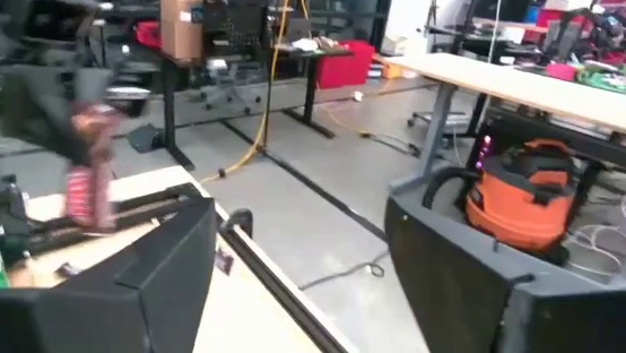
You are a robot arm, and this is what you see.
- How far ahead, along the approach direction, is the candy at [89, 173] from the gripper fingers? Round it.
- About 14 cm along the axis.
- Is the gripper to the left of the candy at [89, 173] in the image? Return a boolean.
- False
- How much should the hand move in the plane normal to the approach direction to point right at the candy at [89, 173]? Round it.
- Go 14 cm left and 5 cm down.
